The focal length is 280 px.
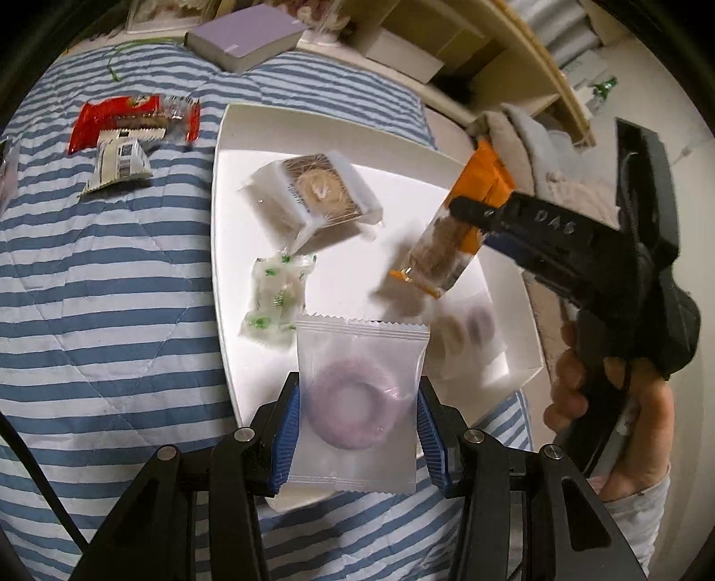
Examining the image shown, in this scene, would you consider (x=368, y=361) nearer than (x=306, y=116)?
Yes

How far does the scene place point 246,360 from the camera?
17.6cm

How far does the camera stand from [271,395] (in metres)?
0.179

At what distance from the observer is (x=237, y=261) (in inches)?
7.38

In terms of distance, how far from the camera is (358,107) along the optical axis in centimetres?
30.1

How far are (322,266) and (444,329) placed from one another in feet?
0.438

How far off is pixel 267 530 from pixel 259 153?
0.946ft

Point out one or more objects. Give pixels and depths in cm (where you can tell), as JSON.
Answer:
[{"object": "green-print packet", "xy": [277, 303], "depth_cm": 19.2}, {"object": "white packet", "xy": [118, 166]}, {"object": "white tray", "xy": [228, 250], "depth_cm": 18.5}, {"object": "red packet", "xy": [134, 120]}, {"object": "purple book", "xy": [245, 37]}, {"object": "striped bedspread", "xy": [89, 313]}]

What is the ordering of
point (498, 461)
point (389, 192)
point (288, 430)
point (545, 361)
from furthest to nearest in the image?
point (545, 361), point (389, 192), point (288, 430), point (498, 461)

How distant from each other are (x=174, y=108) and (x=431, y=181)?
0.965 feet

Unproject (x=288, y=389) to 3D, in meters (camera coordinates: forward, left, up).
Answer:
(0.104, 0.026, -0.028)

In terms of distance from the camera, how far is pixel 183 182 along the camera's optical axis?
174 mm

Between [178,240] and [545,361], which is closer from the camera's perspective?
[178,240]

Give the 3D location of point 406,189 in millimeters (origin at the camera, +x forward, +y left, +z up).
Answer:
(288, -54, 136)

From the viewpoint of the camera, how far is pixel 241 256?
0.189 meters

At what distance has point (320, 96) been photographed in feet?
0.894

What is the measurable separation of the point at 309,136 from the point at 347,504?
296 millimetres

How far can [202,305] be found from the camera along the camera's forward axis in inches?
6.63
